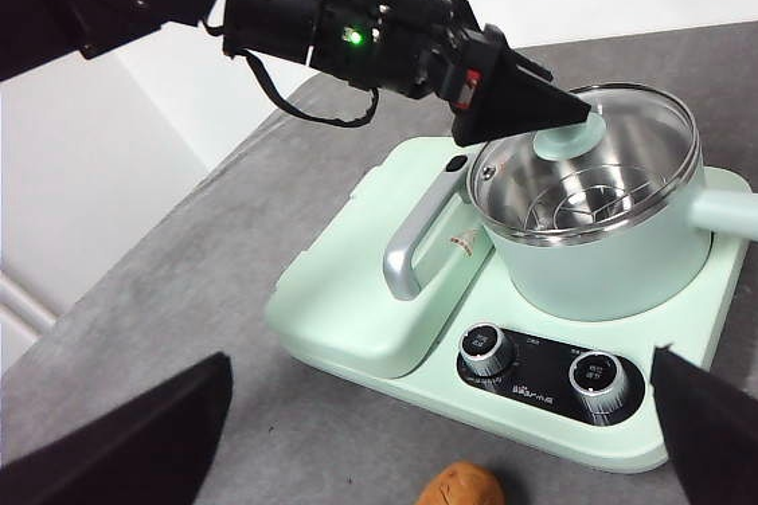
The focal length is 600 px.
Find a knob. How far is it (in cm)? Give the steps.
Pixel: (485, 347)
Endpoints: (468, 329), (502, 370)
Span in the image = sqrt((502 - 468)**2 + (370 - 329)**2) = 53 px
True span ~ 3.9 cm
Depth = focal length * true span / span in the image = 600 * 3.9 / 53 = 44.2 cm
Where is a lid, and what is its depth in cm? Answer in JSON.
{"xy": [539, 186], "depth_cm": 46.2}
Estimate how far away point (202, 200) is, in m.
0.945
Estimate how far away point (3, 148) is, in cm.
132.5
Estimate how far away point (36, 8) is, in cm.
29.6
